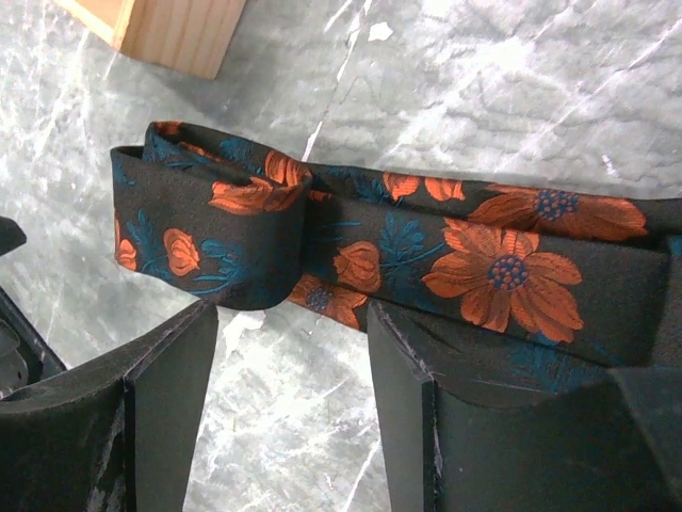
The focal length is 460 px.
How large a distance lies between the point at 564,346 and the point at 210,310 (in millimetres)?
101

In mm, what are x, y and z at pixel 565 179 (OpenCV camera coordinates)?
(65, -22, 139)

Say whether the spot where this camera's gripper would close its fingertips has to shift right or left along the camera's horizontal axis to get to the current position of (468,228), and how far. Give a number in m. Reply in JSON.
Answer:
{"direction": "right", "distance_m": 0.053}

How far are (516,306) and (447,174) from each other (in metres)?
0.05

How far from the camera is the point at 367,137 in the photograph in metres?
0.17

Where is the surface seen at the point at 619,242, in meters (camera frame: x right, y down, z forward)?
(0.071, -0.003, 0.123)

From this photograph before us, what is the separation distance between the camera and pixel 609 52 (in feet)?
0.43

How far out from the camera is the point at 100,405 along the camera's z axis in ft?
0.22

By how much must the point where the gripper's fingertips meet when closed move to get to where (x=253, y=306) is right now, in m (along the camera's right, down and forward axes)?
(-0.013, -0.001, 0.004)

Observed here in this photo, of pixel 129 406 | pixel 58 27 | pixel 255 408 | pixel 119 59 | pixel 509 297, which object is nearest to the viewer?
pixel 129 406

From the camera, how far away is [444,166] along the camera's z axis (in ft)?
0.51

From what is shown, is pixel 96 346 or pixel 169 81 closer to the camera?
pixel 169 81

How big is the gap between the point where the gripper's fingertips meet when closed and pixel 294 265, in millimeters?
17

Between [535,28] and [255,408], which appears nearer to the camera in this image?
[535,28]

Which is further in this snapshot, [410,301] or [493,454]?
[410,301]

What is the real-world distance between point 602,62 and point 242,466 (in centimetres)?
21.4

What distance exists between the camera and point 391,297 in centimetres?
15.6

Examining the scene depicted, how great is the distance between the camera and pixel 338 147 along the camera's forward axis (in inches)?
6.89

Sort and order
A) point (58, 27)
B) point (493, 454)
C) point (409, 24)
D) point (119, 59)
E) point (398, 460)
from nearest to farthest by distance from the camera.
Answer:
1. point (493, 454)
2. point (398, 460)
3. point (409, 24)
4. point (119, 59)
5. point (58, 27)

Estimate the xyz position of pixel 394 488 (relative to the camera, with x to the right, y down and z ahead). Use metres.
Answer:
(0.012, 0.051, 0.103)

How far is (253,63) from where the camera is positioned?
0.625 feet

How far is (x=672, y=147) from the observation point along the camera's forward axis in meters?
0.12

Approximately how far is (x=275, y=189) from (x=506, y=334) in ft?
0.27

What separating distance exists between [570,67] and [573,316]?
7.0 cm

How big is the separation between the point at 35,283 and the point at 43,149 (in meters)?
0.09

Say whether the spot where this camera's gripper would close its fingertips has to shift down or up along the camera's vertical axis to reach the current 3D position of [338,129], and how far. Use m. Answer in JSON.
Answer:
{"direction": "up", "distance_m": 0.066}

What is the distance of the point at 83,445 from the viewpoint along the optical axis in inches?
2.38
